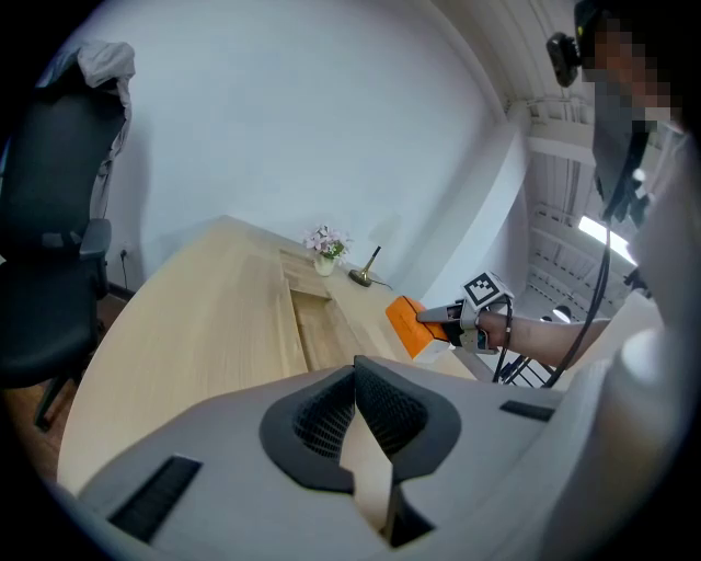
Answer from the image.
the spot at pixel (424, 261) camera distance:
122 cm
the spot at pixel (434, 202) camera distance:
107 cm
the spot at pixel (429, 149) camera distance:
86 cm
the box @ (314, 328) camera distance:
35 cm
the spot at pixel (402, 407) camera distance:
6 cm
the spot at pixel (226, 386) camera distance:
16 cm
